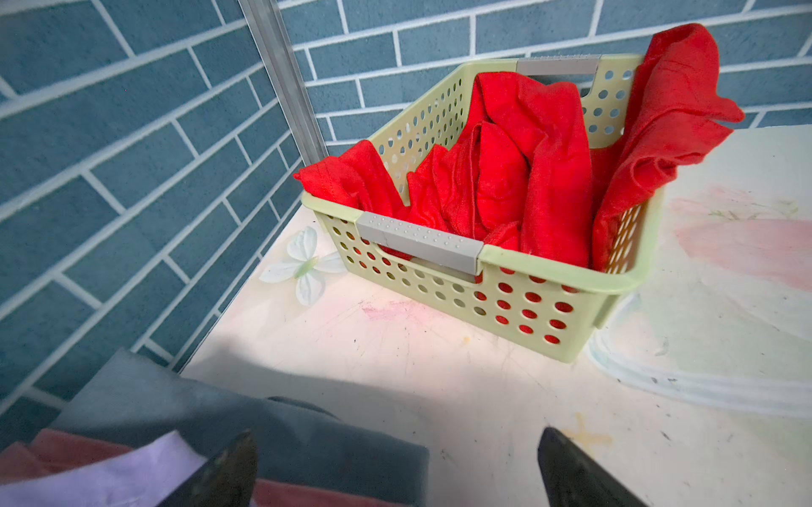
The lilac t-shirt at column 110, row 474 left of the gripper? (Y/N) -> Y.
What is the separation between the fingertips and the pale yellow basket at column 549, row 281? In cm, please. Round it. Number only. -> 9
How much approach distance remains between the fingertips and the lilac t-shirt at column 110, row 474? In cm, please. Round it. Number only. -> 1
